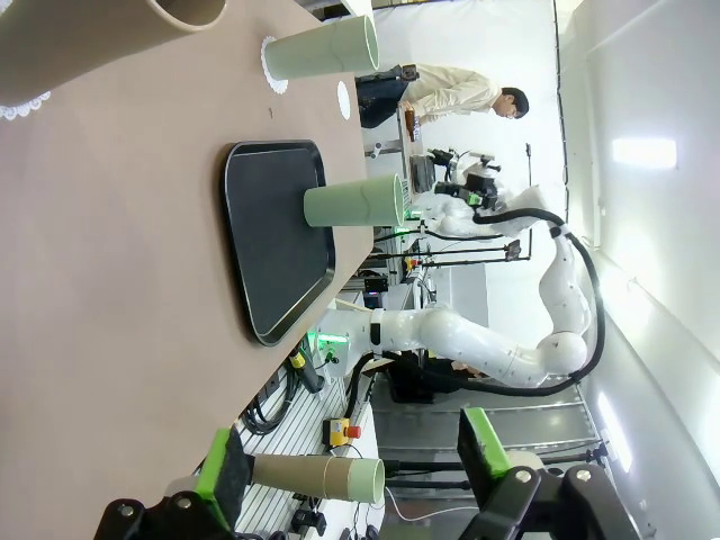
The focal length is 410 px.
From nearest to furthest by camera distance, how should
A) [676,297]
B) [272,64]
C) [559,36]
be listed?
[272,64]
[676,297]
[559,36]

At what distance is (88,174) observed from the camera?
25.4 centimetres

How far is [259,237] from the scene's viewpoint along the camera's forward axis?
523 mm

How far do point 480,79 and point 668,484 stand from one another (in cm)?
316.4

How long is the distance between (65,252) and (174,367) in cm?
15.5

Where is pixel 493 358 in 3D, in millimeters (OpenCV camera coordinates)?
(348, 203, 968)

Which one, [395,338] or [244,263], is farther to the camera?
[395,338]

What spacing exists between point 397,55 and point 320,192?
3.070 m

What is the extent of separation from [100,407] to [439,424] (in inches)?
150.97

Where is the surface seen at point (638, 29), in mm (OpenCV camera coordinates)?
(2016, -1754, 1990)

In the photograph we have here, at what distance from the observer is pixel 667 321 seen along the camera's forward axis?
226.9 cm

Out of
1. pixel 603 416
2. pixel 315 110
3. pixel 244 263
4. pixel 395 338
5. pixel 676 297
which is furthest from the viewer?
pixel 603 416

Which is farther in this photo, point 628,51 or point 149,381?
point 628,51

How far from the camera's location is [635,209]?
267.0 cm

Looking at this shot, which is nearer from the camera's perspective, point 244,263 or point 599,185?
point 244,263

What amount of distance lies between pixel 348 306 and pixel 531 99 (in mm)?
2909

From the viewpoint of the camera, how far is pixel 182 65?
356 millimetres

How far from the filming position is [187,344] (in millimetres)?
370

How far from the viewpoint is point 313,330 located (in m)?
1.063

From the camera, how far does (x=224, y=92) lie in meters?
0.437

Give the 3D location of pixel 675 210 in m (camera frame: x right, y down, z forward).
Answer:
(2.116, -0.436, 2.072)

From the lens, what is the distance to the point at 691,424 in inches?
73.00

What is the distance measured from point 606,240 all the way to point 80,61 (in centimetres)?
403.7
